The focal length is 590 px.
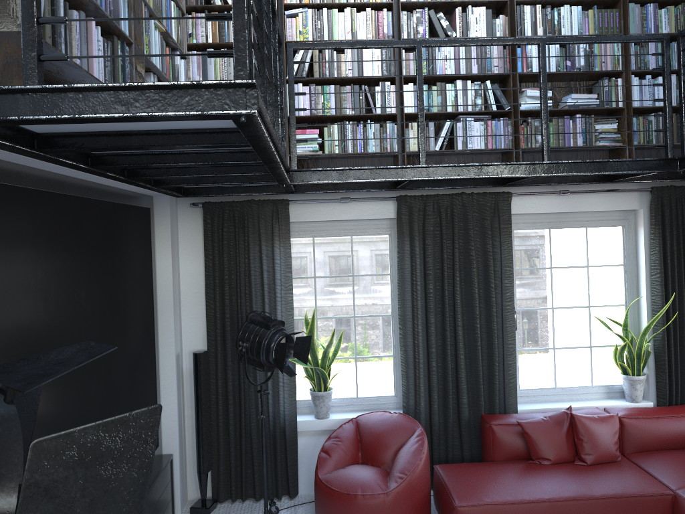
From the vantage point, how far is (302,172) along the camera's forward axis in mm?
3887

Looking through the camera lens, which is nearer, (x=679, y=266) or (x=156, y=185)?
(x=156, y=185)

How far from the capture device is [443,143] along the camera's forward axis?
4643 millimetres

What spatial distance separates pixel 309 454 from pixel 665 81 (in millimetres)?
3819

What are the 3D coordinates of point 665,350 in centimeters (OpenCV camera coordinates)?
(262, 95, 481)

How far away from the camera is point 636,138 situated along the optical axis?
4660mm

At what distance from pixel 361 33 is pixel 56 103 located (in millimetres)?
3298

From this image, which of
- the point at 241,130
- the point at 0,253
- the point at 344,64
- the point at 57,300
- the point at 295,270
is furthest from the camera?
the point at 295,270

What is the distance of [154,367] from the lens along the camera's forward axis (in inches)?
171

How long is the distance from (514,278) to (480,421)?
3.95 feet

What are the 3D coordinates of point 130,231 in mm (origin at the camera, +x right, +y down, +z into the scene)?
(-1395, -9, 3895)

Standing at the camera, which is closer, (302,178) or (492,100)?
(302,178)

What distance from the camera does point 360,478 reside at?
158 inches

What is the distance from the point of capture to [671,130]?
3993 millimetres

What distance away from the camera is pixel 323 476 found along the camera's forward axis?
4.15 m

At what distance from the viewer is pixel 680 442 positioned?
14.7ft

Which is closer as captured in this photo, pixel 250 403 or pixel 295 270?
pixel 250 403

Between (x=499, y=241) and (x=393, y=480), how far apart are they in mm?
2020

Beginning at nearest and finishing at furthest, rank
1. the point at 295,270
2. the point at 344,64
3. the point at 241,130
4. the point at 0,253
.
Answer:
the point at 241,130 → the point at 0,253 → the point at 344,64 → the point at 295,270

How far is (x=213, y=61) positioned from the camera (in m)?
4.52

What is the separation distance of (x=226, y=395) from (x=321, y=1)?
125 inches

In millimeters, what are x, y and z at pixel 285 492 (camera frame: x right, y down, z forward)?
(-452, 2074, 4737)

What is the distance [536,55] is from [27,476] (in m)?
4.75
